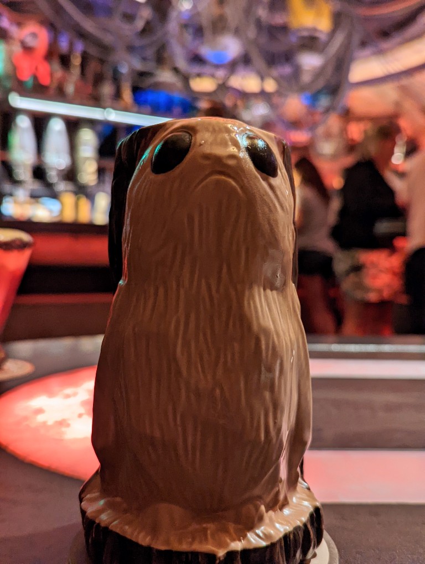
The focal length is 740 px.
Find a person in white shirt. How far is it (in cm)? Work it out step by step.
Position in the image: (314, 250)
Edges: (304, 157), (319, 333)
Apparent size = sqrt((319 - 304)^2 + (333 - 157)^2) = 177 px
Actual size ≈ 93.9 cm
Depth = focal length * actual size / apparent size = 740 * 93.9 / 177 = 392.6 cm
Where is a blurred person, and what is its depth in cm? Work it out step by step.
Position in the image: (362, 243)
Edges: (364, 334), (372, 128)
Apparent size = sqrt((372 - 364)^2 + (334 - 128)^2) = 206 px
Actual size ≈ 112.0 cm
Depth = focal length * actual size / apparent size = 740 * 112.0 / 206 = 402.3 cm
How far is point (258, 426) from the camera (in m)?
1.787
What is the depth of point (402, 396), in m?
2.203
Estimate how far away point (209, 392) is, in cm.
178.1
